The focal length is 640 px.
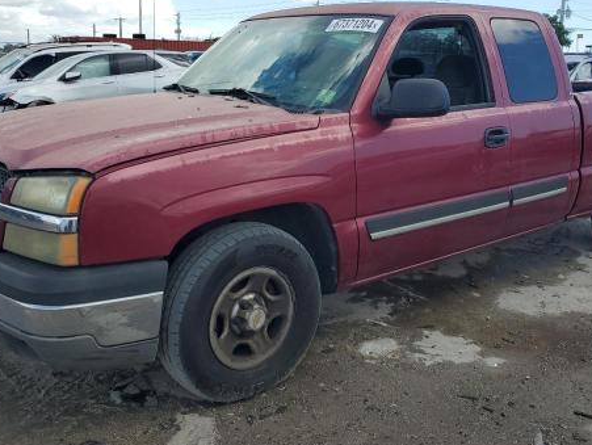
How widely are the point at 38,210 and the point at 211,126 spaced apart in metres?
0.79

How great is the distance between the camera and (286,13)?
13.3 ft

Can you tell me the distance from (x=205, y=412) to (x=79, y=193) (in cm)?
115

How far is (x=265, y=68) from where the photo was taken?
11.8 feet

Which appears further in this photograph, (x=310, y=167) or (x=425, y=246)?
(x=425, y=246)

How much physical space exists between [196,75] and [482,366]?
242 cm

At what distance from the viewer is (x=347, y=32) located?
3497 millimetres

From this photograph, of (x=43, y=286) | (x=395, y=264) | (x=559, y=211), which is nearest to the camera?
(x=43, y=286)

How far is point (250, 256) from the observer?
2.80 metres

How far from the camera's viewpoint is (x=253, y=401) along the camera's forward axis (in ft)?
9.88

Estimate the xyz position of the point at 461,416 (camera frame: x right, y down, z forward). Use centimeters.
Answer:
(74, 86, 290)

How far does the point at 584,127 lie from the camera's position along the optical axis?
4.36 m

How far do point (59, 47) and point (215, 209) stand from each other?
12.9 meters

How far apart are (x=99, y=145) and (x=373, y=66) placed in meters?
1.45

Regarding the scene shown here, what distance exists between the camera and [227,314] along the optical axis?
287cm

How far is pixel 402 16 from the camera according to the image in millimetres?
3489

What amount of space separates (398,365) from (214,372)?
1027 mm

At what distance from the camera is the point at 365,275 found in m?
3.38

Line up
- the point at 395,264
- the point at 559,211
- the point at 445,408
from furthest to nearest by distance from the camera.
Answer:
the point at 559,211 → the point at 395,264 → the point at 445,408

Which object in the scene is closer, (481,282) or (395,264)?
(395,264)

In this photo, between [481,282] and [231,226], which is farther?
[481,282]

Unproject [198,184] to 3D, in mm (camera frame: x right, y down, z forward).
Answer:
(-394, -156, 2630)

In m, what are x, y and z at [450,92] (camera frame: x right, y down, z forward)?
(0.94, -0.79, 3.86)
